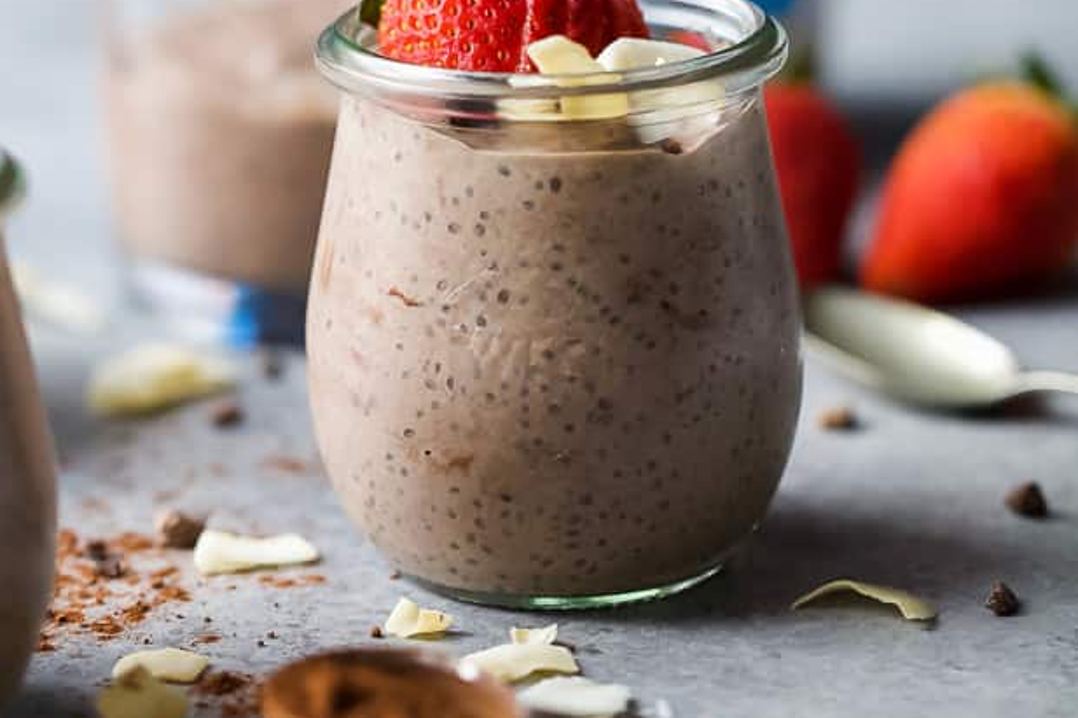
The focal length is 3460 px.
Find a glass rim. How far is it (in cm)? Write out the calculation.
Location: (535, 86)
Endpoints: (324, 75), (785, 37)
Size in the image = sqrt((785 - 324)**2 + (75 - 37)**2) = 463 px
True size ~ 6.3 cm
Depth = focal length * true size / size in the image = 3460 * 6.3 / 463 = 47.1 cm
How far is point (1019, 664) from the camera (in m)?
0.466
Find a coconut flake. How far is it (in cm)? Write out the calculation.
Location: (158, 378)
Endpoints: (86, 390), (236, 367)
Size in the image = sqrt((236 - 86)**2 + (390 - 367)**2) = 152 px
True size ~ 2.5 cm
Depth = focal length * true size / size in the image = 3460 * 2.5 / 152 = 56.9 cm
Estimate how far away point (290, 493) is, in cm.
52.8
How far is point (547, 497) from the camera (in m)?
0.464
